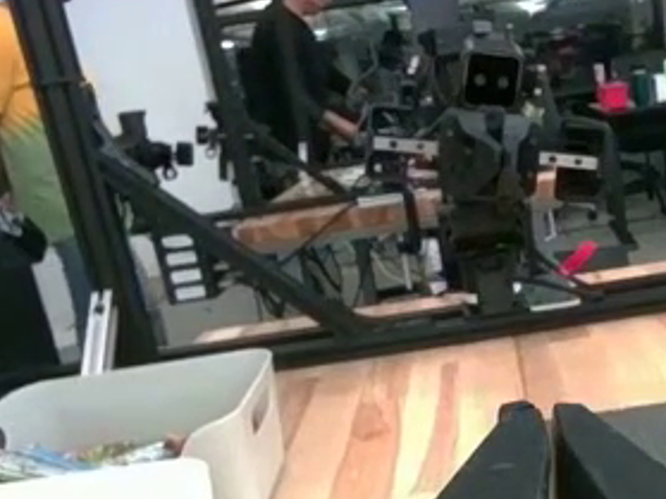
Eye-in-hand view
Looking at the point at (287, 206) and the point at (607, 101), the camera sits closer to the point at (287, 206).
From where the picture was taken, the point at (230, 137) is about 2.4 m away.
Seen from the camera, the point at (619, 118) lies at a depth of 4.0 m.
In this image, the depth of the point at (325, 101) is roughly 2.8 m.
From the lens, the point at (158, 17) is about 3.9 m away.
The point at (230, 137) and the point at (287, 206) sit about 0.5 m from each other.
